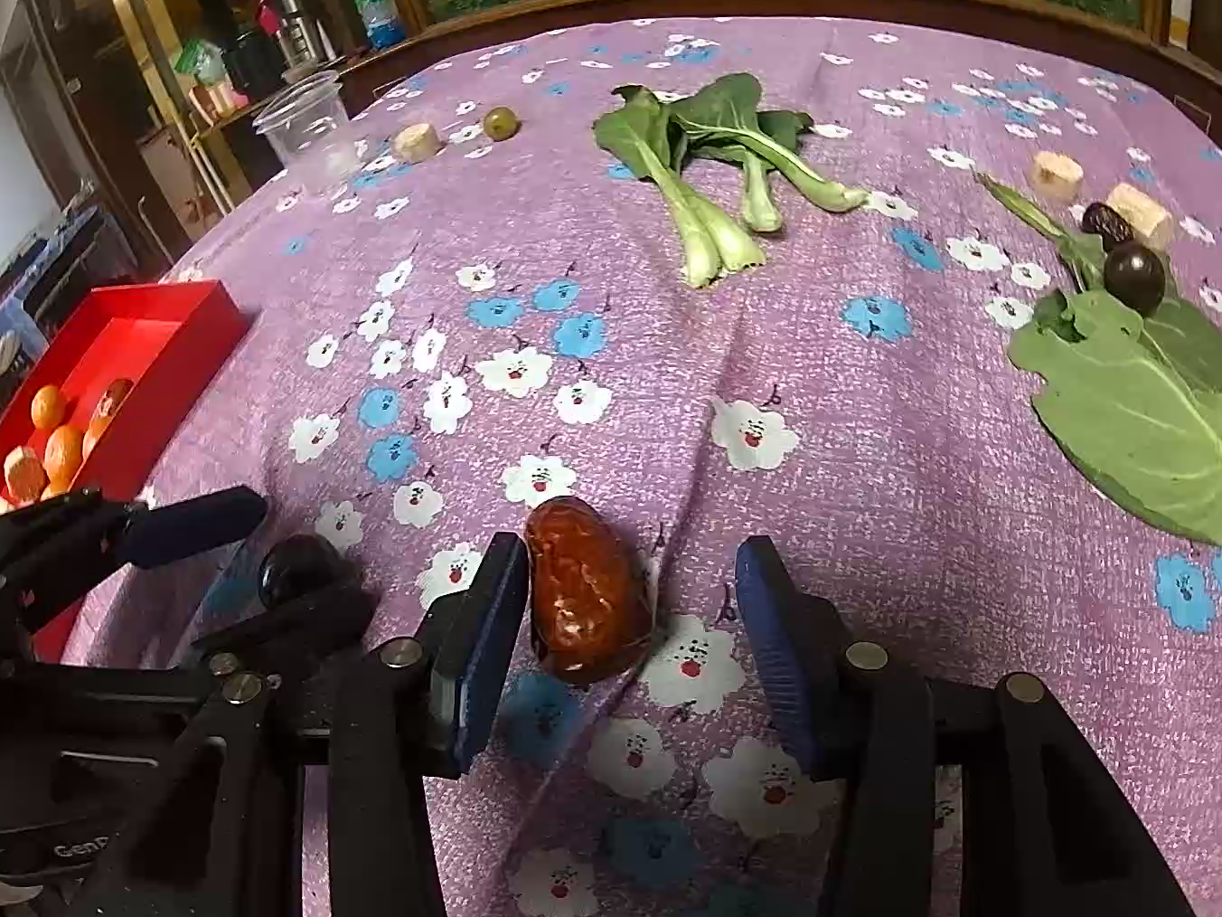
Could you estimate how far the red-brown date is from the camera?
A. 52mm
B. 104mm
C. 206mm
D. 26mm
B.
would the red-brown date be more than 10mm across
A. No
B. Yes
B.
